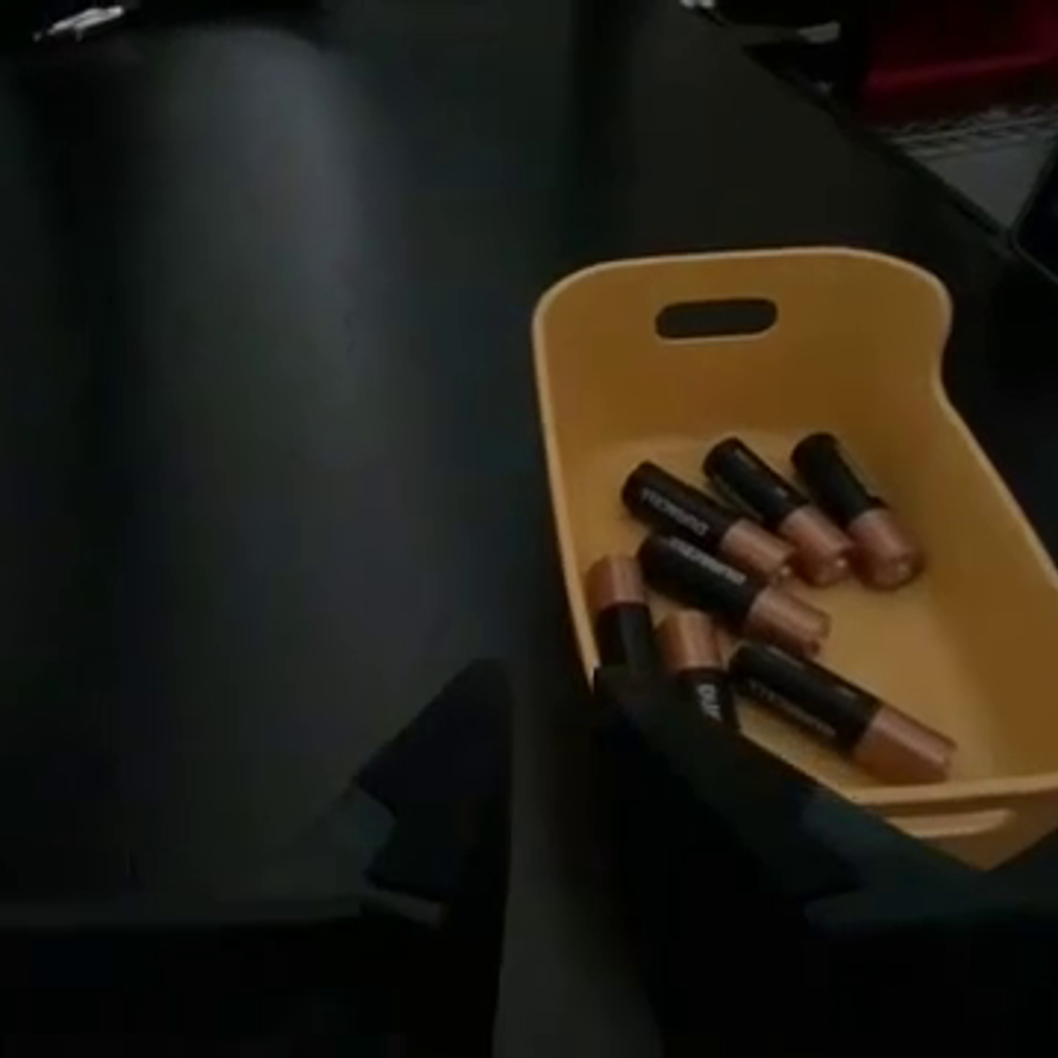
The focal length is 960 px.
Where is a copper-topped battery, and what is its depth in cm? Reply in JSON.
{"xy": [665, 501], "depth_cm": 25.7}
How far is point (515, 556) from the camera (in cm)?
26.6
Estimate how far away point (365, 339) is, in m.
0.337
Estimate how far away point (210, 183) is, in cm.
42.1
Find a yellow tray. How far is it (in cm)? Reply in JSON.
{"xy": [971, 645], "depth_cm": 22.2}
